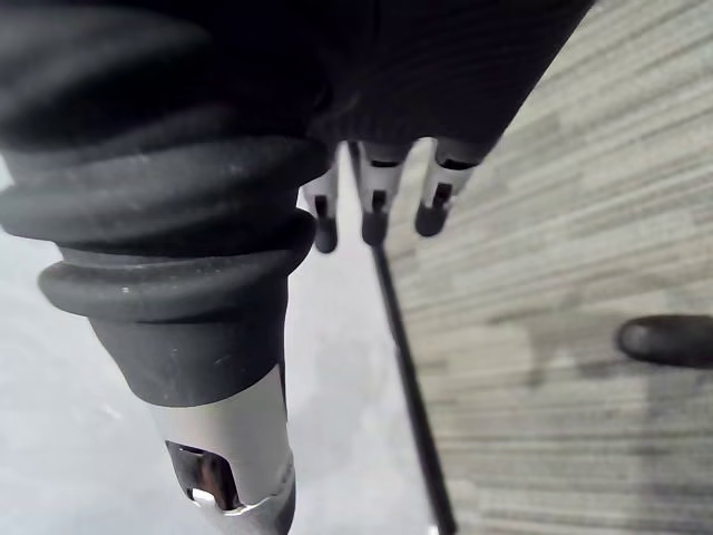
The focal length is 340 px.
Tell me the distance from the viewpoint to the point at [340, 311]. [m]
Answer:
It's about 0.55 m away.
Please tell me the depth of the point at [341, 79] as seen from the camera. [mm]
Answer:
Roughly 60 mm from the viewpoint.
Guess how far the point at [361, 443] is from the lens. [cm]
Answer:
The camera is 51 cm from the point at [361, 443].
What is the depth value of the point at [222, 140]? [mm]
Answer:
That's 46 mm.
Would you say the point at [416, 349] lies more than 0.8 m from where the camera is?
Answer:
No
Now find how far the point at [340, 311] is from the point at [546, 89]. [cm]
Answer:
It's about 49 cm.
